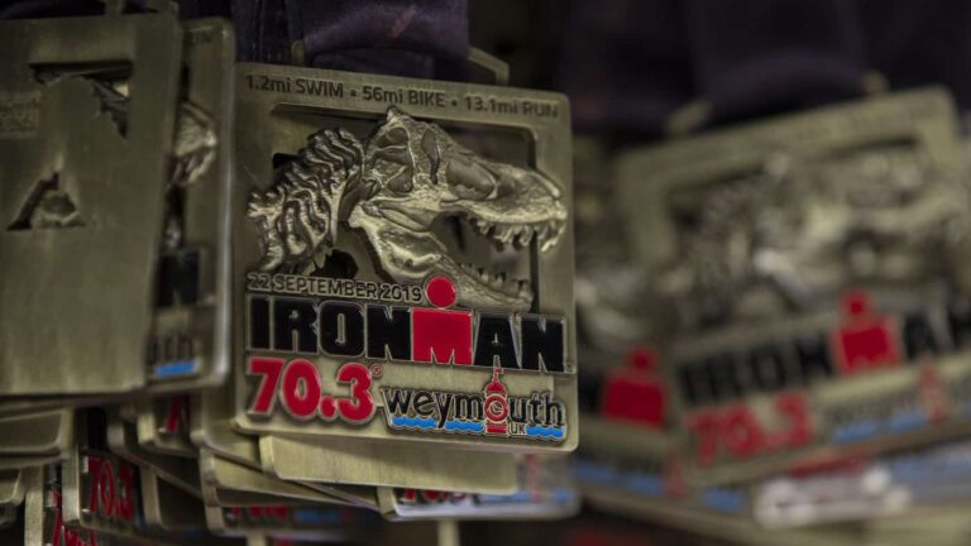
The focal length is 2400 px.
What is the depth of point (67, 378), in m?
0.494
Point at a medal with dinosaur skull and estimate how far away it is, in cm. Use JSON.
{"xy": [405, 262], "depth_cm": 53.5}
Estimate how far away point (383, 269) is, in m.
0.533
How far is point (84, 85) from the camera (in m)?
0.511
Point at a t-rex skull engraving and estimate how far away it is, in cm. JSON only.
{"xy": [407, 206], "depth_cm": 54.0}
